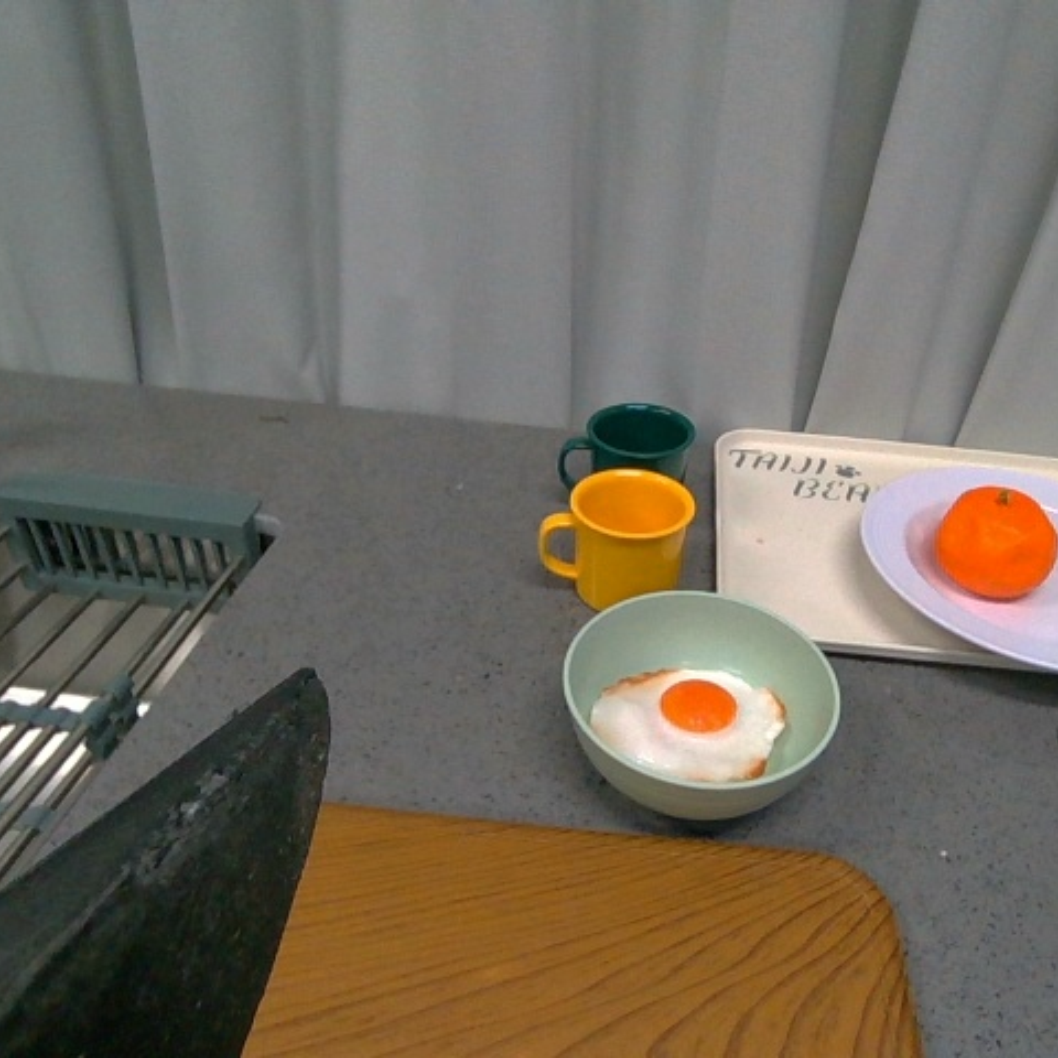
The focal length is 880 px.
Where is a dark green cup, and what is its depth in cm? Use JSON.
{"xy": [624, 435], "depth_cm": 64.5}
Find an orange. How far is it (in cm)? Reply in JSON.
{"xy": [997, 541], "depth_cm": 55.0}
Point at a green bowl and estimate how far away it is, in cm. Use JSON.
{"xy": [664, 629], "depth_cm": 48.2}
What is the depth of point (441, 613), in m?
0.549
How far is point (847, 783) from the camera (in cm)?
45.1
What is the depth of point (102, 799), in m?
0.421
